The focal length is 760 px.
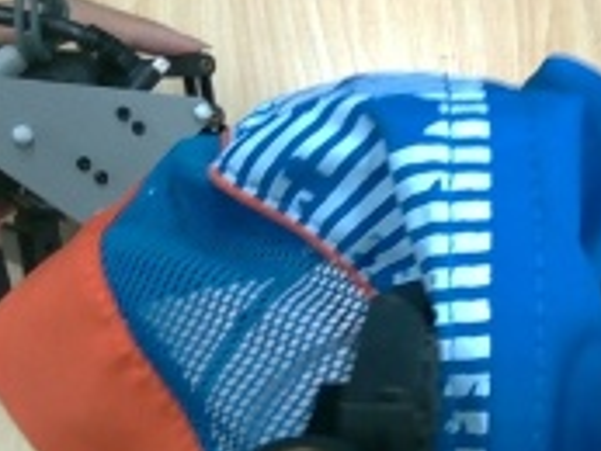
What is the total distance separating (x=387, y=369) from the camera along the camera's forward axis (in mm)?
81

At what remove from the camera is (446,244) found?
101 mm

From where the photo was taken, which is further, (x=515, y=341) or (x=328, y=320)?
(x=328, y=320)

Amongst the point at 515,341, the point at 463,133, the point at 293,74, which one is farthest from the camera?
the point at 293,74

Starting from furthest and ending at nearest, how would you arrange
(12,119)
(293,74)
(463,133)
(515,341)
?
(293,74) → (12,119) → (463,133) → (515,341)

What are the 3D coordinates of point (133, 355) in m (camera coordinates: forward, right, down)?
(0.140, -0.029, 0.023)

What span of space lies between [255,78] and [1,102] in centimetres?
18.2

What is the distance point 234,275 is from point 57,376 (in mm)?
49

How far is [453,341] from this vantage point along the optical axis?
9.3 centimetres

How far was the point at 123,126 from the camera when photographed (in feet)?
0.87

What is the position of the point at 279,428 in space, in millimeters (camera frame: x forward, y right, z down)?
(121, -3, 33)

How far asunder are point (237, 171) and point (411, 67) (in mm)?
298

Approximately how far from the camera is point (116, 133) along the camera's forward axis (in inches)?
10.40

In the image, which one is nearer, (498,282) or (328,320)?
(498,282)

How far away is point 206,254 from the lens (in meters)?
0.14

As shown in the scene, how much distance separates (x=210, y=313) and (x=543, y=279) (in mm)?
62

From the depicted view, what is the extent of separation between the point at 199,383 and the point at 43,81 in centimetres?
15.2

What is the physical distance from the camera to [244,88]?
1.343ft

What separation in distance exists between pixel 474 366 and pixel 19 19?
8.46 inches

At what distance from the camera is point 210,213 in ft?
0.47

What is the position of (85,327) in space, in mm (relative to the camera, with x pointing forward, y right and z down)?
(153, -40, 20)

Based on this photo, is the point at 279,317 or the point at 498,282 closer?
the point at 498,282

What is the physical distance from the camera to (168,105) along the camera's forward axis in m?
0.27
